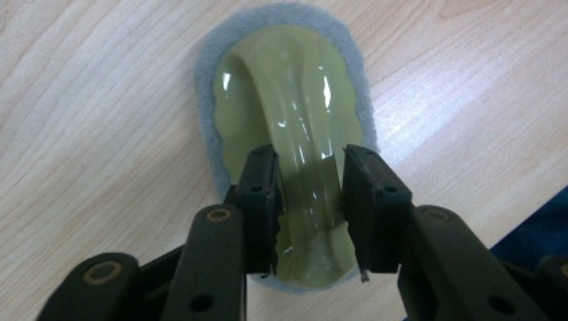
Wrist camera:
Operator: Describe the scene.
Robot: A black two-fingered gripper is positioned over an oval scrubber with a glossy green plastic handle and a grey pad. The scrubber lies on a light wood-grain surface. Something dark blue is partly visible at the lower right.
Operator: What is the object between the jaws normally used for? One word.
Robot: Cleaning
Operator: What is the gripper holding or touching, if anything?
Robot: The scrubber's green handle
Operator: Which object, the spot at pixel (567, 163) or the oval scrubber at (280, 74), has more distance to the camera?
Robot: spot at pixel (567, 163)
